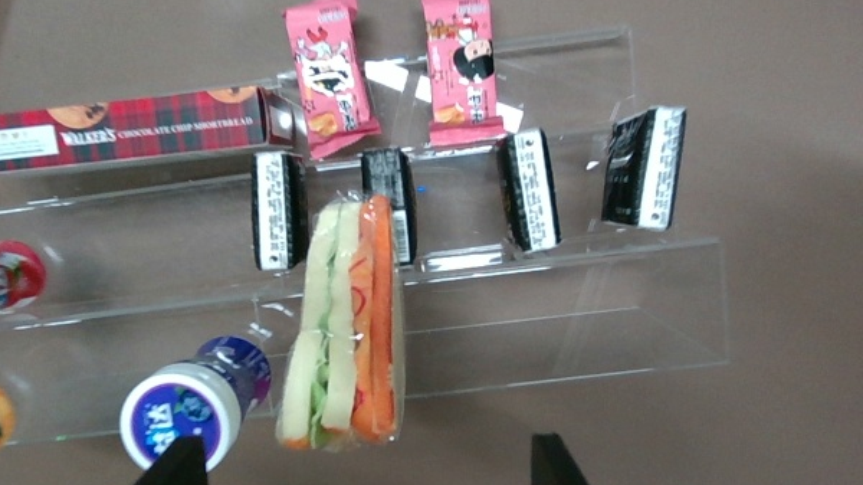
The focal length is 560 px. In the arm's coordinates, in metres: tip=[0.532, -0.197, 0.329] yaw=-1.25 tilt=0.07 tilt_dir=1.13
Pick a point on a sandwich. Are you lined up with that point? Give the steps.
Sandwich: pixel (347, 327)
Where the gripper would land: (405, 327)
Offset right in the image ≈ -0.027 m
Offset up in the image ≈ 0.005 m
Image right, in the arm's axes = (cos(yaw), sin(yaw)) = (cos(-1.25), sin(-1.25)) = (0.315, -0.949)
Image up, in the arm's axes = (-sin(yaw), cos(yaw)) = (0.949, 0.315)
Move = offset right * image right + offset up * image up = -0.027 * (0.315, -0.949) + 0.005 * (0.949, 0.315) = (-0.004, 0.027) m
New position = tip + move = (0.532, -0.197) + (-0.004, 0.027) = (0.528, -0.170) m
Length of the move = sqrt((-0.004)^2 + 0.027^2) = 0.027 m
Lined up (within 0.02 m)? 0.027 >= 0.02, so no
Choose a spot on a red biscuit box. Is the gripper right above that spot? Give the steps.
Red biscuit box: pixel (101, 134)
Where the gripper would land: (405, 327)
Offset right in the image ≈ -0.212 m
Offset up in the image ≈ 0.118 m
Image right, in the arm's axes = (cos(yaw), sin(yaw)) = (cos(-1.25), sin(-1.25)) = (0.315, -0.949)
Image up, in the arm's axes = (-sin(yaw), cos(yaw)) = (0.949, 0.315)
Move = offset right * image right + offset up * image up = -0.212 * (0.315, -0.949) + 0.118 * (0.949, 0.315) = (0.045, 0.238) m
New position = tip + move = (0.532, -0.197) + (0.045, 0.238) = (0.577, 0.041) m
Length of the move = sqrt(0.045^2 + 0.238^2) = 0.242 m
Lined up (within 0.02 m)? 0.242 >= 0.02, so no
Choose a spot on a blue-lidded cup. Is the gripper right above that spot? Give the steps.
Blue-lidded cup: pixel (180, 410)
Where the gripper would land: (405, 327)
Offset right in the image ≈ -0.107 m
Offset up in the image ≈ -0.032 m
Image right, in the arm's axes = (cos(yaw), sin(yaw)) = (cos(-1.25), sin(-1.25)) = (0.315, -0.949)
Image up, in the arm's axes = (-sin(yaw), cos(yaw)) = (0.949, 0.315)
Move = offset right * image right + offset up * image up = -0.107 * (0.315, -0.949) + (-0.032) * (0.949, 0.315) = (-0.064, 0.091) m
New position = tip + move = (0.532, -0.197) + (-0.064, 0.091) = (0.468, -0.106) m
Length of the move = sqrt((-0.064)^2 + 0.091^2) = 0.111 m
Lined up (within 0.02 m)? 0.111 >= 0.02, so no
